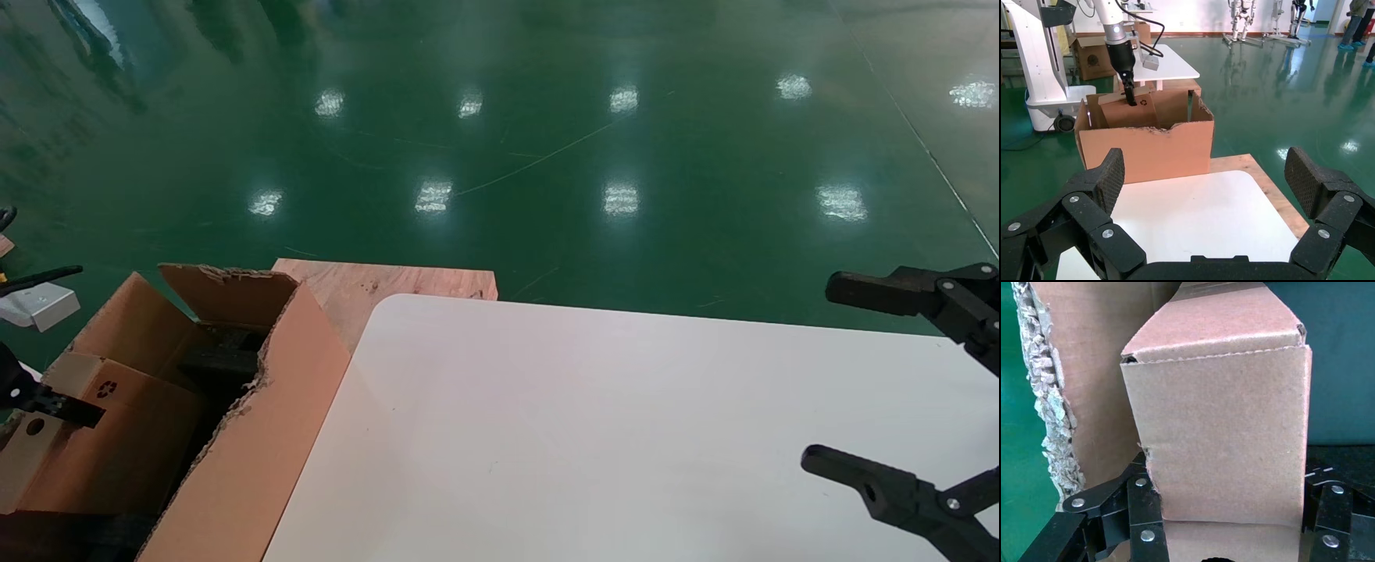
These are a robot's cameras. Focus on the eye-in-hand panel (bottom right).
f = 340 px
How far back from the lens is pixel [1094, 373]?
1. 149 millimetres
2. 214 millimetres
2

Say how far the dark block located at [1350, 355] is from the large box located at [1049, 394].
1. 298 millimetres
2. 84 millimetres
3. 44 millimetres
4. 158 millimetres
1

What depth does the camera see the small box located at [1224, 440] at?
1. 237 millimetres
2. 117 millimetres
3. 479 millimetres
2

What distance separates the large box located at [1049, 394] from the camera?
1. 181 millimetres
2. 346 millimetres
1

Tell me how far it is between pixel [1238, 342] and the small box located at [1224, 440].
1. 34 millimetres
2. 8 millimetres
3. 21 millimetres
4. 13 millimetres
1

